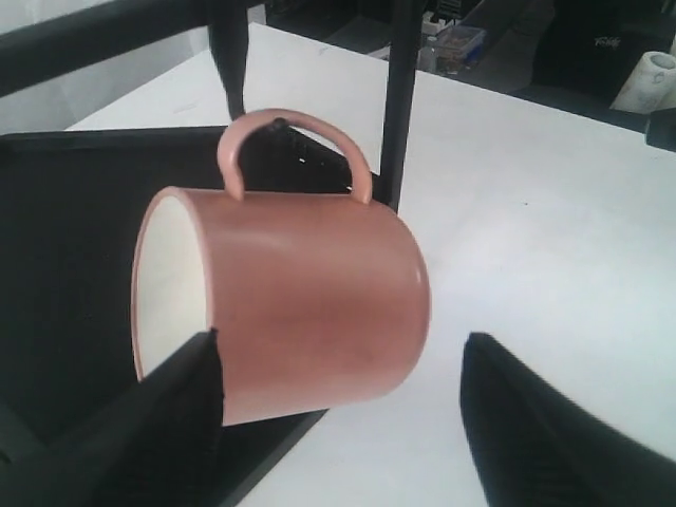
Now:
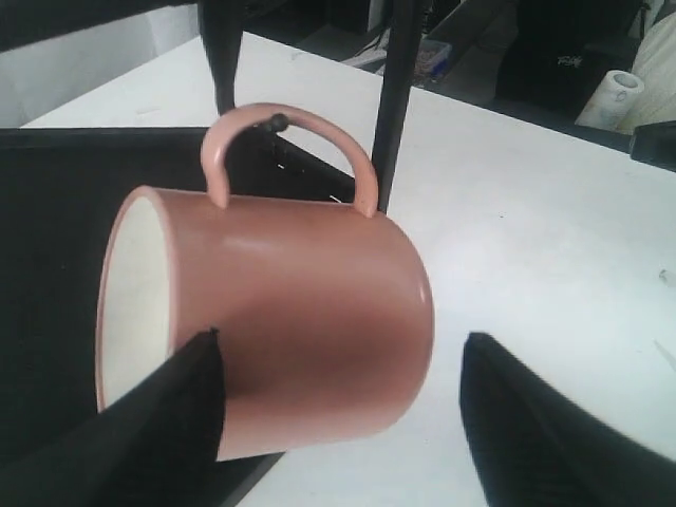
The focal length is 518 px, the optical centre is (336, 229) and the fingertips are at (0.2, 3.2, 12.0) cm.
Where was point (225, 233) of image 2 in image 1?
[241, 226]
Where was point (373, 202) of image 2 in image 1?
[368, 191]
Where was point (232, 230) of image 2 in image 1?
[247, 222]
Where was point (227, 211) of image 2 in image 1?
[243, 206]
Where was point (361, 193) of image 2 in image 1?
[357, 184]
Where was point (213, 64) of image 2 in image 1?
[223, 78]
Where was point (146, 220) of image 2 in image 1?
[173, 217]
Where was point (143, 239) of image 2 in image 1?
[169, 235]
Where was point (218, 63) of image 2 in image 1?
[227, 78]
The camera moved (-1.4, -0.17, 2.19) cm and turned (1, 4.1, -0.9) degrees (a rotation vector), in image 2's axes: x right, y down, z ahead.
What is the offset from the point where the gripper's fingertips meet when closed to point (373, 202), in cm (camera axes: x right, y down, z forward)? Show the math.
In image 1: (368, 191)
Lens distortion: small
With the camera's turn undone = (368, 191) rotated by (-1, -4.1, 0.9) degrees = (331, 200)
Shift in x = 331 − 373 = -42 px
Pixels from centre = 331 − 336 = -5 px
Depth = (focal length × move right − pixels from centre × move ahead) ÷ shift = (518 × (-1.4) − (-5) × 2.19) ÷ (-42) = (-725.2 − (-10.95)) ÷ (-42) = -714.25 ÷ (-42) = 17.0 cm
Right of the camera = (x − centre x) × depth ÷ focal length = (373 − 336) × 17.0 ÷ 518 = 1.2 cm
Down from the camera = (y − centre y) × depth ÷ focal length = (202 − 229) × 17.0 ÷ 518 = -0.9 cm
Offset = (right, down, depth) − fingertips = (1.2, -0.9, 17.0) − (0.2, 3.2, 12.0) = (1.0, -4.1, 5.0) cm
Is that point where the fingertips would close? no
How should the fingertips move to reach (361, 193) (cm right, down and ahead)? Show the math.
In image 1: (357, 184)
Lens distortion: small
With the camera's turn undone = (357, 184) rotated by (-1, -4.1, 0.9) degrees = (321, 193)
Shift in x = 321 − 361 = -40 px
Pixels from centre = 321 − 336 = -15 px
Depth = (focal length × move right − pixels from centre × move ahead) ÷ shift = (518 × (-1.4) − (-15) × 2.19) ÷ (-40) = (-725.2 − (-32.85)) ÷ (-40) = -692.35 ÷ (-40) = 17.3 cm
Right of the camera = (x − centre x) × depth ÷ focal length = (361 − 336) × 17.3 ÷ 518 = 0.8 cm
Down from the camera = (y − centre y) × depth ÷ focal length = (193 − 229) × 17.3 ÷ 518 = -1.2 cm
Offset = (right, down, depth) − fingertips = (0.8, -1.2, 17.3) − (0.2, 3.2, 12.0) = (0.6, -4.4, 5.3) cm
Is that point where the fingertips would close? no
